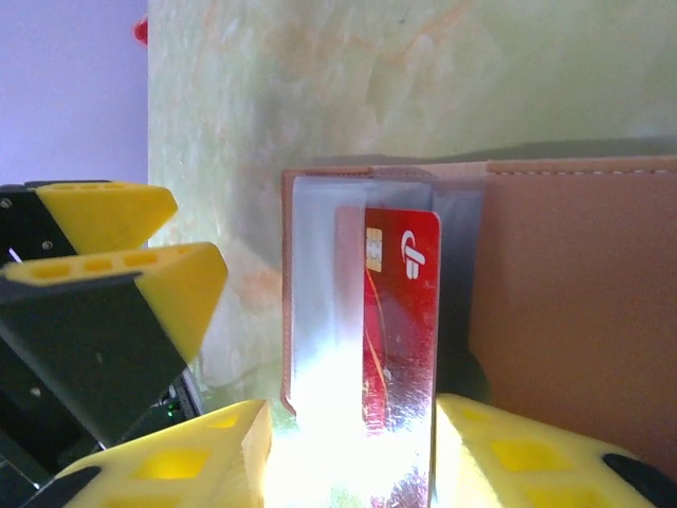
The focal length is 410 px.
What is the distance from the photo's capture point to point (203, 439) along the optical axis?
0.072m

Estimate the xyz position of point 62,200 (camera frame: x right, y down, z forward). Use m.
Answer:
(-0.139, -0.027, 0.203)

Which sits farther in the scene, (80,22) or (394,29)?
(80,22)

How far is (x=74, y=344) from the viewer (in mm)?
111

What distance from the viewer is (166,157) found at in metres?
0.408

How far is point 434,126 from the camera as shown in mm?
109

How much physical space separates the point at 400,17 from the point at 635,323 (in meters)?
0.099

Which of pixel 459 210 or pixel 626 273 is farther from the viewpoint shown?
pixel 459 210

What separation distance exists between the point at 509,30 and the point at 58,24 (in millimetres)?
581

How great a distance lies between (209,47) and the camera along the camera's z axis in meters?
0.270

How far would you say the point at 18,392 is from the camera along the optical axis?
11.2 centimetres

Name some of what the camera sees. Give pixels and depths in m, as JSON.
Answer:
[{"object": "red card", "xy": [402, 306], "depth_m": 0.103}]

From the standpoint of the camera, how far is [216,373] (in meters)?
0.300

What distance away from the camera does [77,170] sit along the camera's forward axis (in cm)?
53.5

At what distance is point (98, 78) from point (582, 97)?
23.36 inches

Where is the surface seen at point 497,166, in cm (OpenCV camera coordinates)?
(3.5, -2.0, 9.2)

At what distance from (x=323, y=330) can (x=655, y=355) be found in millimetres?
96
